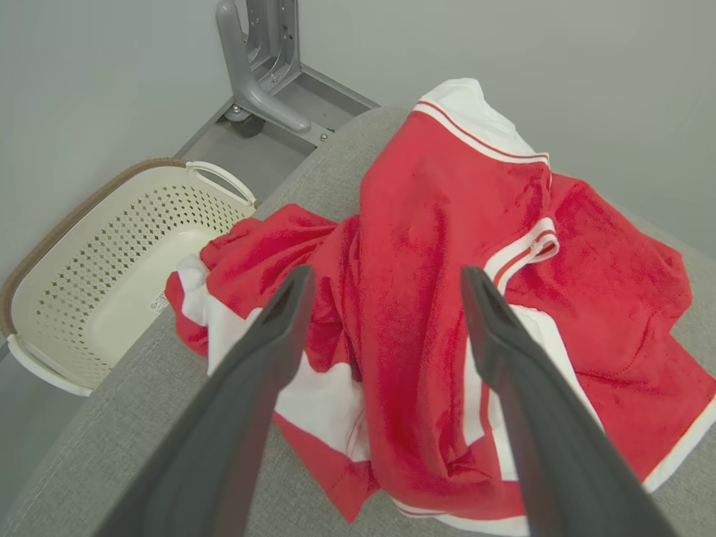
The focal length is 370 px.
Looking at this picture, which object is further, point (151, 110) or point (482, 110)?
point (151, 110)

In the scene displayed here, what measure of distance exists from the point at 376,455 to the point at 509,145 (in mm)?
256

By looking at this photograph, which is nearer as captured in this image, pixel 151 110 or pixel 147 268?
pixel 151 110

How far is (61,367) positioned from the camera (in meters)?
0.46

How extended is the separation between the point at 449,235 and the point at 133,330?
57.1cm

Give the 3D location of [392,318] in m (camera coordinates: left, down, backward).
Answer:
(-0.017, 0.024, -0.177)

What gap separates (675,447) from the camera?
8.49 inches

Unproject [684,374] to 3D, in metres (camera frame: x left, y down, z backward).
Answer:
(-0.230, 0.075, -0.238)

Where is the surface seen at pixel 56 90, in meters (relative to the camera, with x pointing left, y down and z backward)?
(0.337, -0.198, -0.399)

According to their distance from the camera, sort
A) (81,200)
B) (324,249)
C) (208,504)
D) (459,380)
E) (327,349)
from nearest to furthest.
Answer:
(208,504), (459,380), (327,349), (324,249), (81,200)

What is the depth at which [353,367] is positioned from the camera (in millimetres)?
180

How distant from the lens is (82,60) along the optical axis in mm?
407

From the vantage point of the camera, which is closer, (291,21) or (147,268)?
(147,268)

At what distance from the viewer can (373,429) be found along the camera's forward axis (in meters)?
0.17

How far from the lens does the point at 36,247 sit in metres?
0.47

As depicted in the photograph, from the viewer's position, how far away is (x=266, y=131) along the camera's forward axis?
31.12 inches

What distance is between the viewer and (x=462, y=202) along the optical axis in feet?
0.75

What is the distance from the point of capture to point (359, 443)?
17.6 centimetres

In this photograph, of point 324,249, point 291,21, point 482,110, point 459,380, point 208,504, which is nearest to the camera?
point 208,504

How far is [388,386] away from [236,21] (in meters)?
0.64

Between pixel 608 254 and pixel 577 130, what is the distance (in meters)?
0.41

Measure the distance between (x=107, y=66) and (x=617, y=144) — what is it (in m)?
0.73

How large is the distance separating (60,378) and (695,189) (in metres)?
0.91
